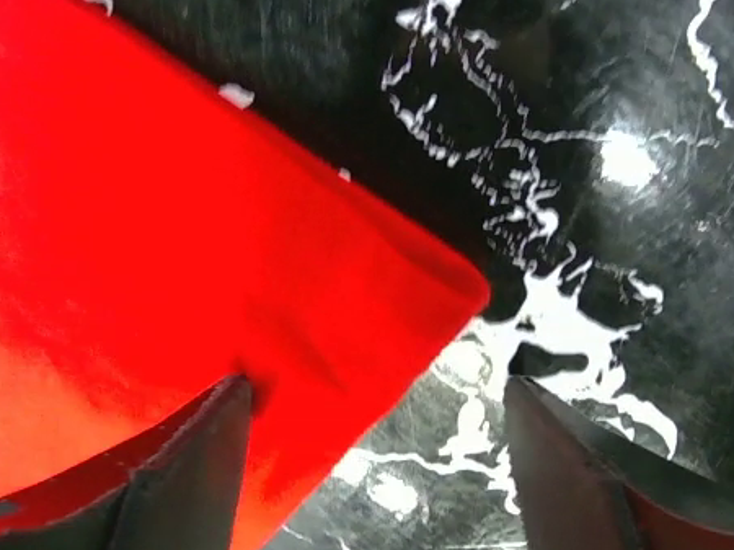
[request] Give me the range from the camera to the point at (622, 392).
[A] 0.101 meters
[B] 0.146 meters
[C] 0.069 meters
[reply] [B] 0.146 meters
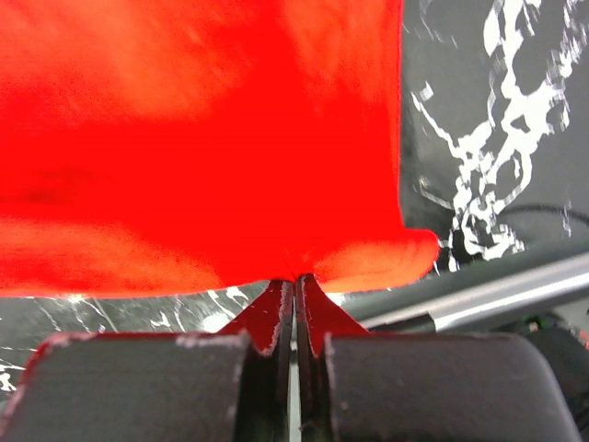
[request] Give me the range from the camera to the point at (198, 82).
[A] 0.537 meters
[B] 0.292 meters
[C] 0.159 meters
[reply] [C] 0.159 meters
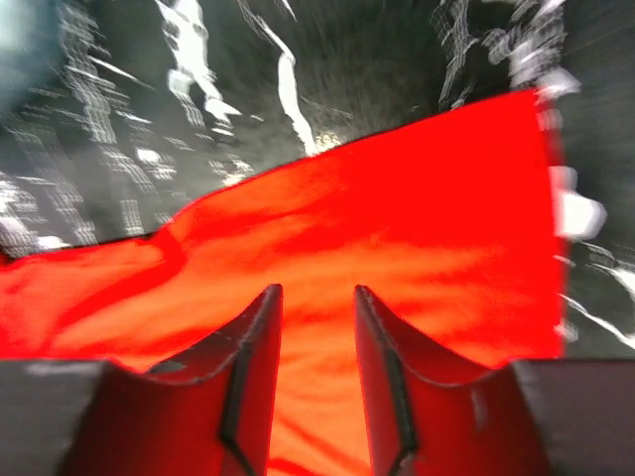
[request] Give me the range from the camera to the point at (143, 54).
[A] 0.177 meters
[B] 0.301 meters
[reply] [A] 0.177 meters
